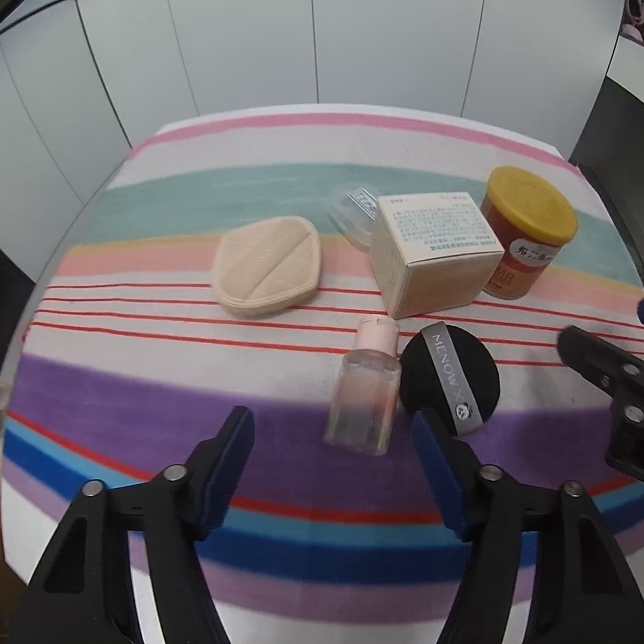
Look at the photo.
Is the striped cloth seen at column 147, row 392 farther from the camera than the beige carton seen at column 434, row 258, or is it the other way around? The striped cloth.
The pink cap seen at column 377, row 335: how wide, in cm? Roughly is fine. ~2 centimeters.
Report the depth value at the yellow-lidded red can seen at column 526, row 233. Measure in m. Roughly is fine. ~0.12 meters.
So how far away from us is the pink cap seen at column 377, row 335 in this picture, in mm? ~137 millimeters.
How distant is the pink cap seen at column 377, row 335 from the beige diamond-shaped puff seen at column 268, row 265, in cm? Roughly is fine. ~7 centimeters.
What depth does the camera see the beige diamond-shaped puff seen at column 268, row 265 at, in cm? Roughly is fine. ~16 centimeters.
